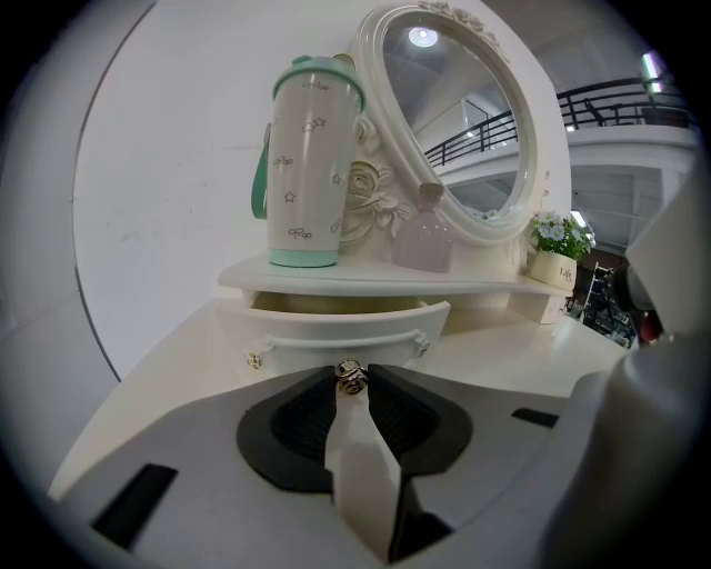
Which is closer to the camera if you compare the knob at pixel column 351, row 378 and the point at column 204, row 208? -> the knob at pixel column 351, row 378
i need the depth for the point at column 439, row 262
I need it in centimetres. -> 17.9 centimetres
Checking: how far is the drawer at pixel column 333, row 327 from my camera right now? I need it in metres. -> 0.094 metres
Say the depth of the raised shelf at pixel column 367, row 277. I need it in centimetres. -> 12.5 centimetres
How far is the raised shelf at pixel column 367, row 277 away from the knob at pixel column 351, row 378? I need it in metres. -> 0.071 metres
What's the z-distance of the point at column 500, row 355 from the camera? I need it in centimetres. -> 17.7 centimetres
